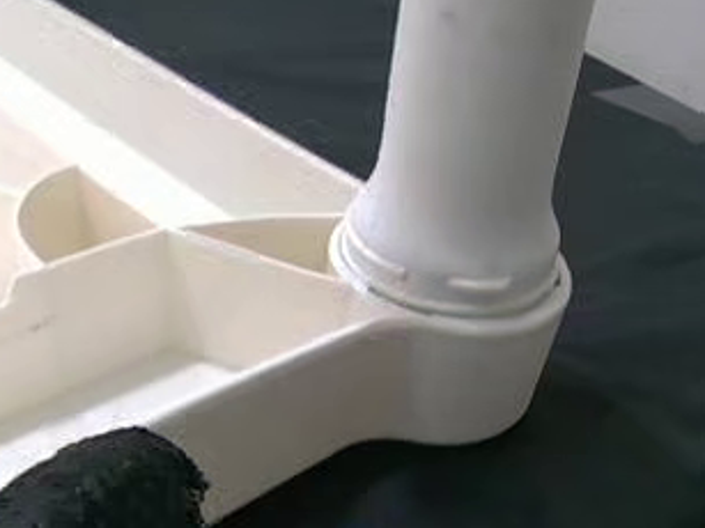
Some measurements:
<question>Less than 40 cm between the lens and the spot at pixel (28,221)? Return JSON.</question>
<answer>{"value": true}</answer>
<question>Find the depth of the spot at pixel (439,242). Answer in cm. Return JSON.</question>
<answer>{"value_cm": 20.3}</answer>
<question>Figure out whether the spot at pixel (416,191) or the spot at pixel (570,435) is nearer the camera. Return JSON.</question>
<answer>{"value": "spot at pixel (416,191)"}</answer>
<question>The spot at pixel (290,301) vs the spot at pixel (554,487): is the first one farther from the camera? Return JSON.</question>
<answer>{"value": false}</answer>
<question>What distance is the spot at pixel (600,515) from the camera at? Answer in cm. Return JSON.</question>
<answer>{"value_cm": 21.9}</answer>
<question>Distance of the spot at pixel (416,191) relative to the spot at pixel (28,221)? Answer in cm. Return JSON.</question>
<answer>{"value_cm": 8.6}</answer>
